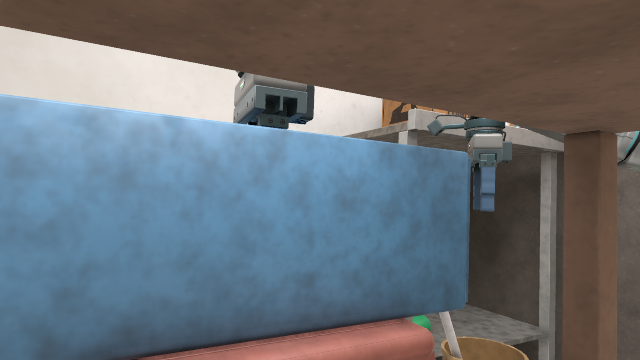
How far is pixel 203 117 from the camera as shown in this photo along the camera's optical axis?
1.056m

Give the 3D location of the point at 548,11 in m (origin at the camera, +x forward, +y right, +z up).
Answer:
(0.103, 0.060, 0.045)

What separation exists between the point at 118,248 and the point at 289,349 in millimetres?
135

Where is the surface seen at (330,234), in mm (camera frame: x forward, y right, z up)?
(317, 9, -44)

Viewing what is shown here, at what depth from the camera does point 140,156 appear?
0.250 meters

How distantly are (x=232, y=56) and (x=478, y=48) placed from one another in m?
0.087

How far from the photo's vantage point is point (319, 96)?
4.037 feet

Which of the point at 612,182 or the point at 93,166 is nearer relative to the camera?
the point at 93,166

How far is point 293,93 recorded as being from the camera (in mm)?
335

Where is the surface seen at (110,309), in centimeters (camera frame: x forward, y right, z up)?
(24.0, -13.0, -8.0)

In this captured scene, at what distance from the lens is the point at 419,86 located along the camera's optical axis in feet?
0.574

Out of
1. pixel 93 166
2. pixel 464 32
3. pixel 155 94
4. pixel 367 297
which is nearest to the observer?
pixel 464 32

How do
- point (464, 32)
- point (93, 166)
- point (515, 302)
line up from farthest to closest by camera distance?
point (515, 302)
point (93, 166)
point (464, 32)

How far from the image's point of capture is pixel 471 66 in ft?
0.481

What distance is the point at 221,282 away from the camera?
0.273m

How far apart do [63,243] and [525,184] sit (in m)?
1.290

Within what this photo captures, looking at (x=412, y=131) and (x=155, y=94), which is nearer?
(x=412, y=131)

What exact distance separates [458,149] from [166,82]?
82.6 cm

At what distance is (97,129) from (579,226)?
322mm

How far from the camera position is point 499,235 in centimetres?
130.8

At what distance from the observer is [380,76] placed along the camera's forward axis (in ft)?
0.534

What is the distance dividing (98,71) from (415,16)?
1025 mm

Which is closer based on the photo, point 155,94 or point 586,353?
point 586,353
